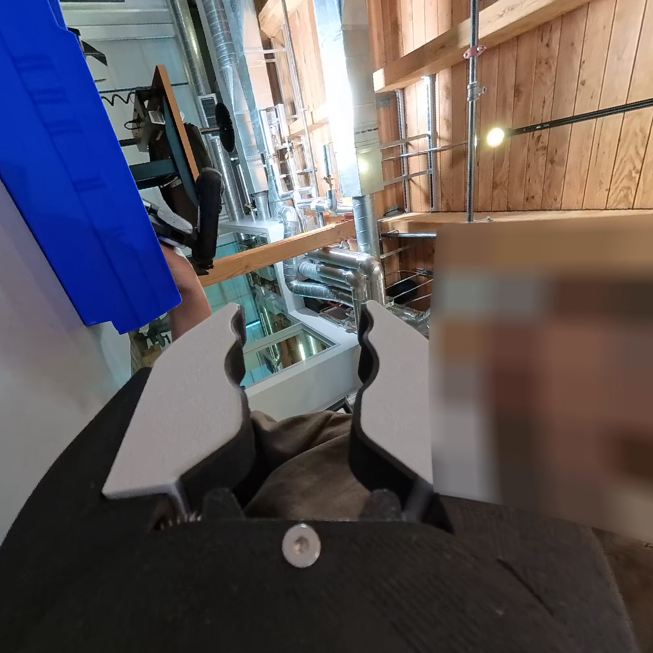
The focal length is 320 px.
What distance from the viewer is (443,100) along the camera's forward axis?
282.6 centimetres

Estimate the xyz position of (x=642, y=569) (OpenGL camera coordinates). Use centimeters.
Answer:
(23.5, -18.2, -25.4)

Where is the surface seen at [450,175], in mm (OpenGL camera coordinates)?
(1123, 1391, -3035)

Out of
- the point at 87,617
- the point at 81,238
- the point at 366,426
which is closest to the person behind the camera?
the point at 87,617

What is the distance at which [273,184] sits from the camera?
184.38 inches

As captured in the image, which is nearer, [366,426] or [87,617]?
[87,617]

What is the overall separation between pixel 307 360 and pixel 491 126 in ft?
8.811

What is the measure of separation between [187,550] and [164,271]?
13.69 inches

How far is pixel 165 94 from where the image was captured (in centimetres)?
139.8

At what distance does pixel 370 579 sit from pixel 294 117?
5.558 metres

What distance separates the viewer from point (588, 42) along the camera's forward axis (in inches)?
78.04

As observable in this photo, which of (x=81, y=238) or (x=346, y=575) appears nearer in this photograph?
(x=346, y=575)

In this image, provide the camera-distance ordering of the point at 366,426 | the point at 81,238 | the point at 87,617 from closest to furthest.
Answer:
1. the point at 87,617
2. the point at 366,426
3. the point at 81,238

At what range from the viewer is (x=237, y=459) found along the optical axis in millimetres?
70

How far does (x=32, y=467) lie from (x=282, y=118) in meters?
5.054

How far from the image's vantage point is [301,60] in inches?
161.57

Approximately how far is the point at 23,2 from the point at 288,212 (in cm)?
424.6

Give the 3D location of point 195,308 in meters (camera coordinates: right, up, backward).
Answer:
(-0.191, 0.026, -0.444)

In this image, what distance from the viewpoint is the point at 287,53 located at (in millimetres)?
4251

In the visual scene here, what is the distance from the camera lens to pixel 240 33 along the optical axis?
3949 millimetres

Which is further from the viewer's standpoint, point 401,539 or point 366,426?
point 366,426

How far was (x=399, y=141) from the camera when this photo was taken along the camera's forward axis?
2967mm

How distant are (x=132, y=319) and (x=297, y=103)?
503.5 centimetres
